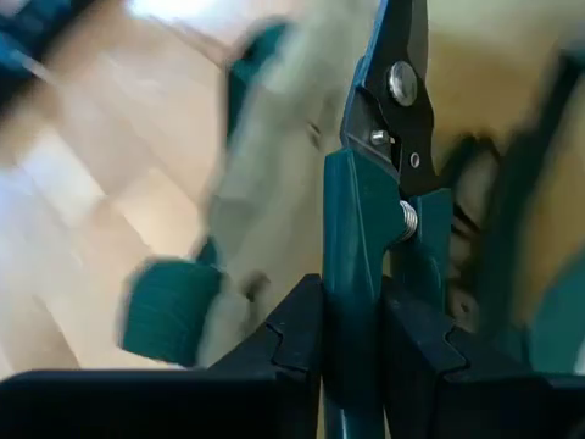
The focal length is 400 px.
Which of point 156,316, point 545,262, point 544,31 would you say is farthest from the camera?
point 544,31

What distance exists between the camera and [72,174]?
1.166ft

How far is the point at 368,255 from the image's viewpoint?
0.094 metres

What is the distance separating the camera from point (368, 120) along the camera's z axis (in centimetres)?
11.4

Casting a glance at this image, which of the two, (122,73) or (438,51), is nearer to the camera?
(438,51)

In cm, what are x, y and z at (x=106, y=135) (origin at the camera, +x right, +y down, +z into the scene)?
(-16.5, -7.4, 35.7)

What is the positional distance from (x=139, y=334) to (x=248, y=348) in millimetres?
49

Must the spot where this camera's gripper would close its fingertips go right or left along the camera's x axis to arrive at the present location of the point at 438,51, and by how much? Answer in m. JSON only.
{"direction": "right", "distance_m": 0.087}

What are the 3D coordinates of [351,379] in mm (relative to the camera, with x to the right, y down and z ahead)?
(13, 36, 87)

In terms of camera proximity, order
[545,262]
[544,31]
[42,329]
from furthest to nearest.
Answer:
[42,329] → [544,31] → [545,262]

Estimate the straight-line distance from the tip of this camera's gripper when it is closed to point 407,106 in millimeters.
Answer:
63

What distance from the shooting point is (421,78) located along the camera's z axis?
130 millimetres

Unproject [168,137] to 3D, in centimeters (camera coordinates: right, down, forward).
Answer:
(-10.2, -6.8, 33.2)

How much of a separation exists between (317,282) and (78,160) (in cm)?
33.5

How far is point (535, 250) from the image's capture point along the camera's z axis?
8.48 inches

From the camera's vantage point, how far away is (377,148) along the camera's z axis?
0.115 metres

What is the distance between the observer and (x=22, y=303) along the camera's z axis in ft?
1.075

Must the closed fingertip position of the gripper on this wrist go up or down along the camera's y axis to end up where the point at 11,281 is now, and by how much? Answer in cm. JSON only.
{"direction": "down", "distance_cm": 3.2}

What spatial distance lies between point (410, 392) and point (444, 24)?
11.06 inches

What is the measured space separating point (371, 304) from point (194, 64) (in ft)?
1.049

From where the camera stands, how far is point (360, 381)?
0.087 metres

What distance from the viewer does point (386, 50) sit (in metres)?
0.119

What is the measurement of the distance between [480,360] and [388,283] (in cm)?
3.7

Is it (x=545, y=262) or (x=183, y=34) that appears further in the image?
(x=183, y=34)

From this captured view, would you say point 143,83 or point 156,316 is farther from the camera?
point 143,83

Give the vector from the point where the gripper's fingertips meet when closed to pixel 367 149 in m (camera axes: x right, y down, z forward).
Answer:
(0.007, -0.040, 0.003)

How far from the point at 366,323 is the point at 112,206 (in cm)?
29.2
